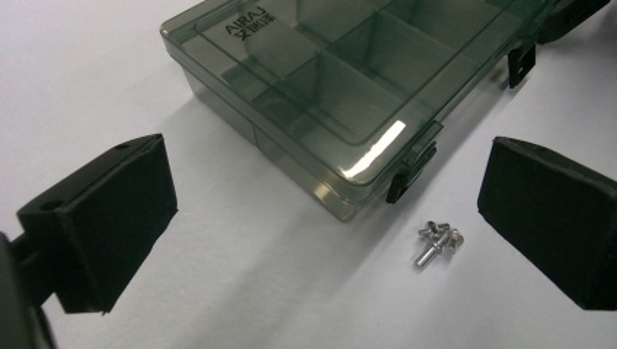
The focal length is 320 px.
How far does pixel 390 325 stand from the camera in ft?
0.443

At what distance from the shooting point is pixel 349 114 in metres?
0.146

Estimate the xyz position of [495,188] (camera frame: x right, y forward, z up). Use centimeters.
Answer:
(5.1, 8.5, -0.4)

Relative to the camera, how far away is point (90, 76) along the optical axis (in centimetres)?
20.3

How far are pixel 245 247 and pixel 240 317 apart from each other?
0.031 meters

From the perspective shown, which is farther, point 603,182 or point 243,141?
point 243,141

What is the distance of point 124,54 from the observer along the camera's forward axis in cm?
21.4

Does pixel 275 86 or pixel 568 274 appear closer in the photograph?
pixel 568 274

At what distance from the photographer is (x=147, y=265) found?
0.145 m

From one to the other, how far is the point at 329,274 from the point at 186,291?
0.211 feet

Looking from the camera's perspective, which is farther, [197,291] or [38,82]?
[38,82]

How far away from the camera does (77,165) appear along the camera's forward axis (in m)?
0.170

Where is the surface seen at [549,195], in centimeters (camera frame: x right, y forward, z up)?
(5.3, 6.9, -0.5)

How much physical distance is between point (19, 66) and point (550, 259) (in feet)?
0.960

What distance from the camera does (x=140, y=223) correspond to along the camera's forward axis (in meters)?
0.075

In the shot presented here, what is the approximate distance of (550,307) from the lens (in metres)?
0.140

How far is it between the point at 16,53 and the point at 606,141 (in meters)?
0.379
